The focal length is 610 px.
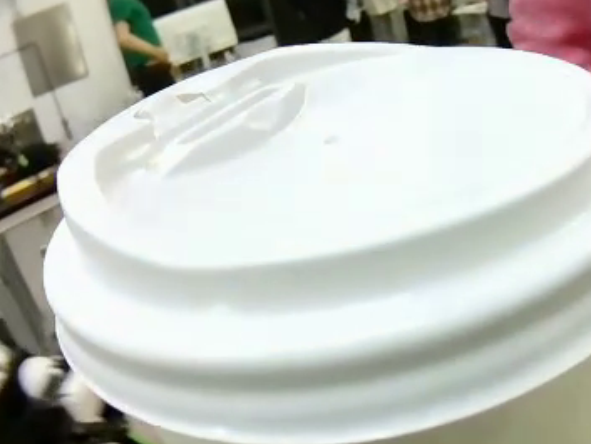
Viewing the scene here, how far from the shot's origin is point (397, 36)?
4.97 meters

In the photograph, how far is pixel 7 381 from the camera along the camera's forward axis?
0.41 m

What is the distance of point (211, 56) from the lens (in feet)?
16.73

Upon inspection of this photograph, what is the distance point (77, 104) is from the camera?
19.146ft

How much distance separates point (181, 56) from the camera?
15.874 ft

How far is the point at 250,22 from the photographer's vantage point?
6258 mm
